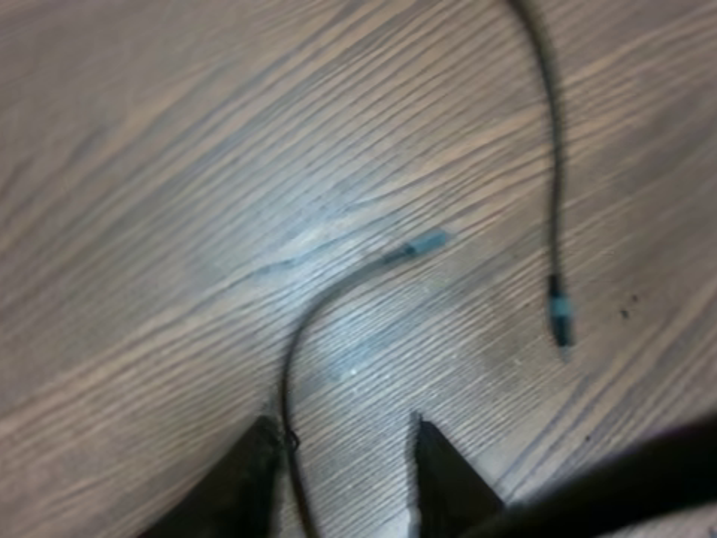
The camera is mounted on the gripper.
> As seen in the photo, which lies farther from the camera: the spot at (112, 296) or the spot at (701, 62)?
The spot at (701, 62).
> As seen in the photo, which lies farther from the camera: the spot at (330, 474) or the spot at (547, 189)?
The spot at (547, 189).
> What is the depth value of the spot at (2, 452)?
24.7 cm.
